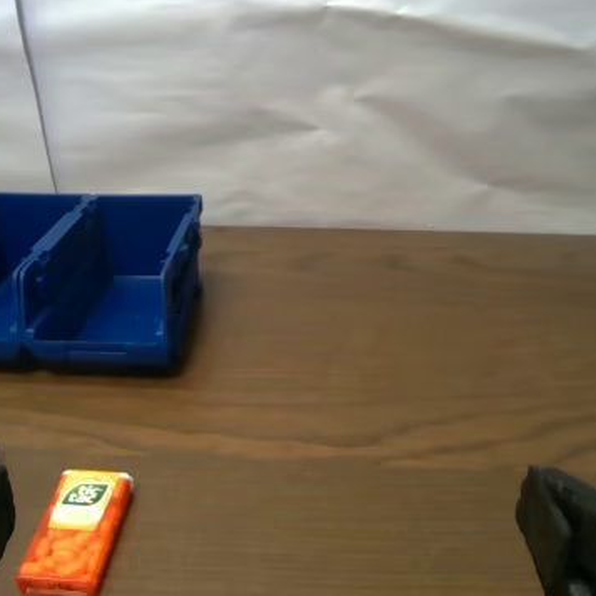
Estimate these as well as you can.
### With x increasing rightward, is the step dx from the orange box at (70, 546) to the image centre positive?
Yes

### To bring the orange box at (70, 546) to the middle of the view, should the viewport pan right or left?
Left

